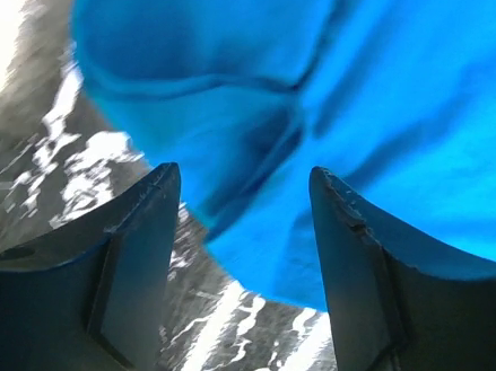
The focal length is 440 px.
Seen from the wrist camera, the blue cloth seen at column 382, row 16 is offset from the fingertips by 5.4 cm to the right.
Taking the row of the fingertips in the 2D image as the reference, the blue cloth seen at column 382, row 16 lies above it.
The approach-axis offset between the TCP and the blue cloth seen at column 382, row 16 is 6.3 cm.
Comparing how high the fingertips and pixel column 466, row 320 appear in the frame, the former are higher.
